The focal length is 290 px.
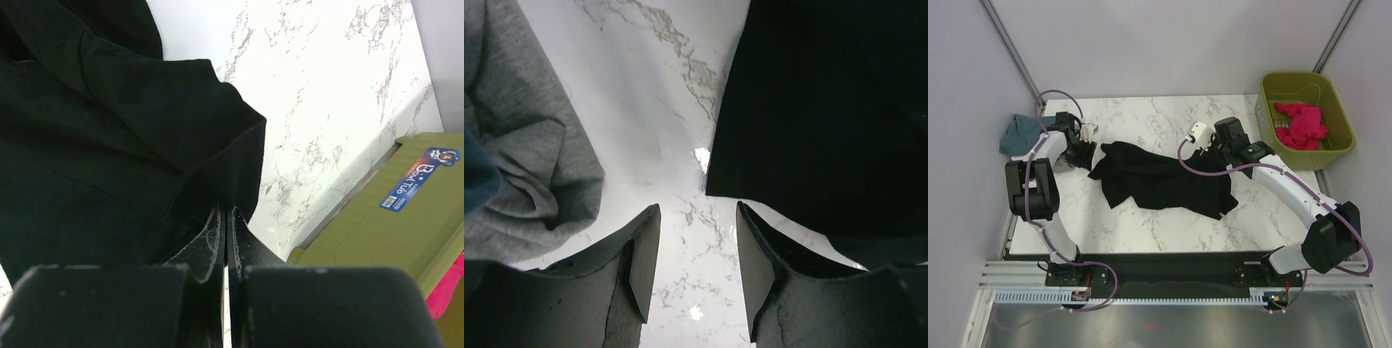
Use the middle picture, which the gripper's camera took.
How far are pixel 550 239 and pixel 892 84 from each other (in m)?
0.201

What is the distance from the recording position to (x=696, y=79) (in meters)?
0.153

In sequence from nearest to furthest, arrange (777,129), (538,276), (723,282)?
(538,276)
(777,129)
(723,282)

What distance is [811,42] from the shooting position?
0.470 ft

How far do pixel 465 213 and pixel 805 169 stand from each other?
17.3 centimetres

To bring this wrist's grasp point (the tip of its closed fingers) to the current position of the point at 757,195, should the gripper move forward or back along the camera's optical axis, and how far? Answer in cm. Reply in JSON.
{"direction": "forward", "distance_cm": 4.2}

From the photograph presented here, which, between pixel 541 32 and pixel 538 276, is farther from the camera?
pixel 541 32

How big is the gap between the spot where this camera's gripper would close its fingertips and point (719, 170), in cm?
4.1

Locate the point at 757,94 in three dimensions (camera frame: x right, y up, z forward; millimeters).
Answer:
(32, 45, 157)

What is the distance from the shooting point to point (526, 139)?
0.482 ft

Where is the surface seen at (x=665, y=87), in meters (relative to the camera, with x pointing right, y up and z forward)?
(-0.019, 0.048, 0.154)

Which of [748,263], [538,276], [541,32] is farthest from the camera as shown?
[541,32]

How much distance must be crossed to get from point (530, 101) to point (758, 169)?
13.6 centimetres

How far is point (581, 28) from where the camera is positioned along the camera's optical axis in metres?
0.139

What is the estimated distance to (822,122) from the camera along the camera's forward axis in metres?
0.166

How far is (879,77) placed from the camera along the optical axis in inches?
5.96

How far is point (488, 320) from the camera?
0.034m

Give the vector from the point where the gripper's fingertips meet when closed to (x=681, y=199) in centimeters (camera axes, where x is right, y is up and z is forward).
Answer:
(-1.1, 0.2, 4.2)

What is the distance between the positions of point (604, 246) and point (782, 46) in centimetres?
12.6

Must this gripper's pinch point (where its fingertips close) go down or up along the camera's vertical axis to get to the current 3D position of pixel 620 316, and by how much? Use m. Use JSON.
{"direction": "down", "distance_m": 0.020}

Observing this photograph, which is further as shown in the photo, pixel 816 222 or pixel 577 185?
pixel 816 222

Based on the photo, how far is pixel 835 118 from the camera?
0.165 metres

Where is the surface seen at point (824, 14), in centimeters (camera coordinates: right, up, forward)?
(6.0, 7.8, 13.6)

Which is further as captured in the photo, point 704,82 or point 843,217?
point 843,217

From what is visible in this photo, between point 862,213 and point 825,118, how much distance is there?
0.247 ft

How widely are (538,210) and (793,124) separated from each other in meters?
0.148

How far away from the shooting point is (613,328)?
2.78 inches
